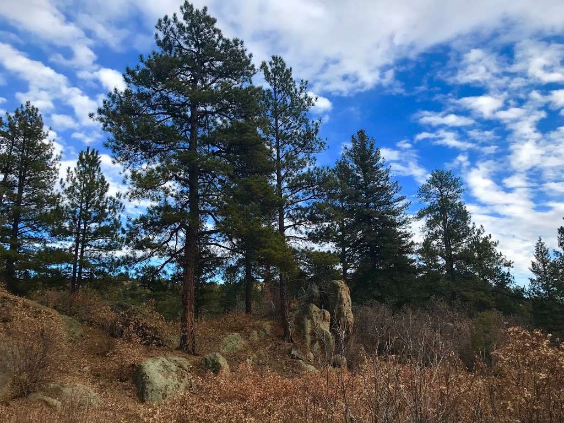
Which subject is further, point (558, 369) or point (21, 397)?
point (21, 397)

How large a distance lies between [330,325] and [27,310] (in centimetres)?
1328

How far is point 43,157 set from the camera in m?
20.5

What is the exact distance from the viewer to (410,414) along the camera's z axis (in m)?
3.20

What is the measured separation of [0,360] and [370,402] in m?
9.62

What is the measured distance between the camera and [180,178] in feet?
44.6

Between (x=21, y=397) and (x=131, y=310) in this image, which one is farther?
(x=131, y=310)

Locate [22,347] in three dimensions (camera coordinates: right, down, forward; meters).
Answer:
(-6.35, 3.32, 8.52)

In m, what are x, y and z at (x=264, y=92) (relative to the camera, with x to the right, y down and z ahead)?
(-1.02, -6.80, 19.89)

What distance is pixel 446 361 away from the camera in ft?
11.2

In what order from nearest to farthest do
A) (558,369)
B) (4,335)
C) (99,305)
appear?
(558,369)
(4,335)
(99,305)

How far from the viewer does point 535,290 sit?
2869cm

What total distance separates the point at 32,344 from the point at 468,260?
93.3 feet

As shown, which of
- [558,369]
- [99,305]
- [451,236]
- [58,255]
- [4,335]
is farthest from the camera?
[451,236]

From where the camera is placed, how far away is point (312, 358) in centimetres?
1568

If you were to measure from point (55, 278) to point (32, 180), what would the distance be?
20.4 feet

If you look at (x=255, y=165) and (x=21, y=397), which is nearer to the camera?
(x=21, y=397)

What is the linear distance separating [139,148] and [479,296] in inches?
996

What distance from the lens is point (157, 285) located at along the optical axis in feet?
47.7

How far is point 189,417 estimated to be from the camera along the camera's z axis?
6.84 metres

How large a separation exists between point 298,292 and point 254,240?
10.6 m

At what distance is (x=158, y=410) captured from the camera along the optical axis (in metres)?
6.64

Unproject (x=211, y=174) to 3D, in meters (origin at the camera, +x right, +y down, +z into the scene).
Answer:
(-2.92, -1.55, 14.52)
